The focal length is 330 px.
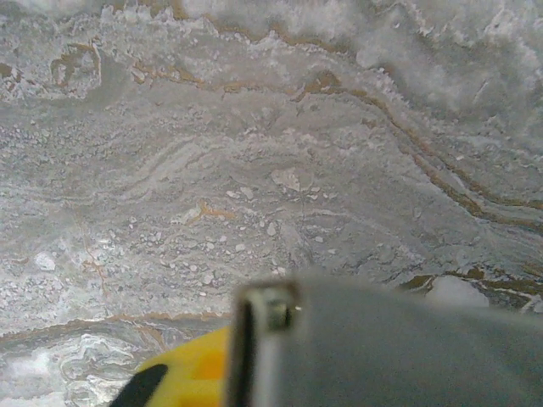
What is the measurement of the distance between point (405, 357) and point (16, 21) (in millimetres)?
157

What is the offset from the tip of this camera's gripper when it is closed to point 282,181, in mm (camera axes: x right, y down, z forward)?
(1, -43, 26)

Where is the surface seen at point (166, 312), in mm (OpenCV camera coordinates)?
(-51, 51, 155)

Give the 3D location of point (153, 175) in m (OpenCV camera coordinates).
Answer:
(-0.047, -0.011, 0.128)

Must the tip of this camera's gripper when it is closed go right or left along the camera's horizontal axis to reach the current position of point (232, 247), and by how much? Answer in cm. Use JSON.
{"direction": "left", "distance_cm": 1.8}

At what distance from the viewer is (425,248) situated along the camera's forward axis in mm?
118

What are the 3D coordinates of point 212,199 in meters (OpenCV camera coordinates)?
(-0.024, -0.002, 0.127)

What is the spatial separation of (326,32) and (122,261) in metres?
0.124

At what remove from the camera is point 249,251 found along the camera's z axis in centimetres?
13.3

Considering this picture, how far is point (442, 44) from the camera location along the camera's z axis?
0.307ft

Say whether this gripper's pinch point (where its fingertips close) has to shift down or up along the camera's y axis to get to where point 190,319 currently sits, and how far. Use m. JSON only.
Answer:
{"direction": "down", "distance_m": 0.018}

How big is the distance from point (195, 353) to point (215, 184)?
6.8cm

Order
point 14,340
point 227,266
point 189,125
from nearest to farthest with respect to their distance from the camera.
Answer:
point 189,125 → point 227,266 → point 14,340

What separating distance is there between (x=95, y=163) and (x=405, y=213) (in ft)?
0.390

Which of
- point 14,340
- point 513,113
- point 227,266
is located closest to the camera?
point 513,113

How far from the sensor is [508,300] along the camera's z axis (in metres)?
0.120

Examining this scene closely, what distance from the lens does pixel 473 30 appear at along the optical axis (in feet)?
0.299

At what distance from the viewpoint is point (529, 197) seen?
0.344 feet

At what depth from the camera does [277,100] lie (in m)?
0.108

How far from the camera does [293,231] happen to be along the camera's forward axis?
0.126 meters

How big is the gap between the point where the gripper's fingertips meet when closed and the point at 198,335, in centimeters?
7.9

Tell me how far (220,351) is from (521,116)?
0.344 ft

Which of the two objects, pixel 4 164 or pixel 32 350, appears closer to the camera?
pixel 4 164

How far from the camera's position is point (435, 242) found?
0.117 metres

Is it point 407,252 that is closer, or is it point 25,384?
point 407,252

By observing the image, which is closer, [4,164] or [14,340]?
[4,164]
